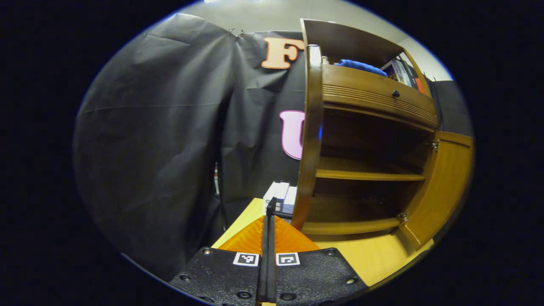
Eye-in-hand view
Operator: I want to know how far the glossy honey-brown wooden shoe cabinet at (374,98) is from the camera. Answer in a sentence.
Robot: The glossy honey-brown wooden shoe cabinet at (374,98) sits about 23.7 centimeters away.
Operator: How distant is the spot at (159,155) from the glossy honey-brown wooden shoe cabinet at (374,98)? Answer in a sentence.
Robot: That's roughly 67.0 centimeters.
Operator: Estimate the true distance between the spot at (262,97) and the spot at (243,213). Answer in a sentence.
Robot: They're about 65.8 centimeters apart.
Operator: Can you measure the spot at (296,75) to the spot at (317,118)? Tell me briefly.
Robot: Roughly 54.6 centimeters in a straight line.
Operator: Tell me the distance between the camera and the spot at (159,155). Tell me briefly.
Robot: 35.2 centimeters or so.
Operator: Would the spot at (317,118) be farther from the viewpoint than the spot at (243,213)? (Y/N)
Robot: N
